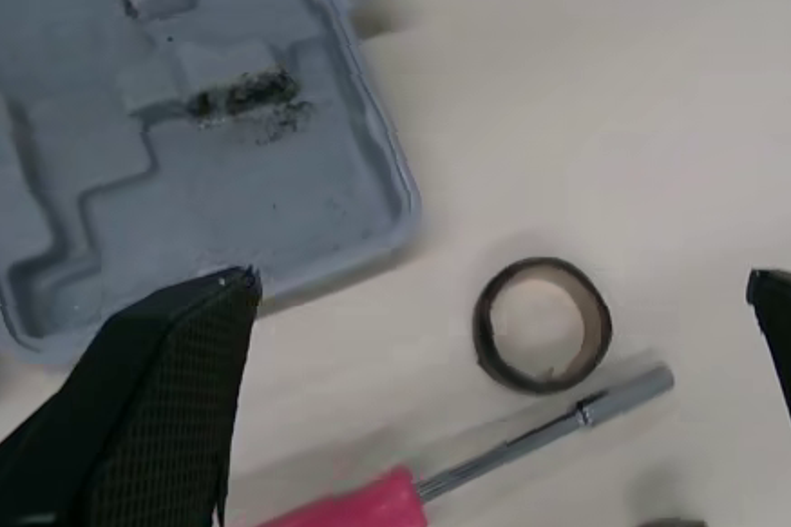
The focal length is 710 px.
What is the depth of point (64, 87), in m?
0.21
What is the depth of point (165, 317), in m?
0.07
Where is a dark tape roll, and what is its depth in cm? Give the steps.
Pixel: (554, 272)
Endpoints: (491, 279), (587, 375)
Apparent span = sqrt((587 - 491)^2 + (375 - 279)^2) = 136 px
Actual span: about 4.1 cm
Depth = focal length * actual span / apparent span = 710 * 4.1 / 136 = 21.4 cm
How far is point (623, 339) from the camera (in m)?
0.23
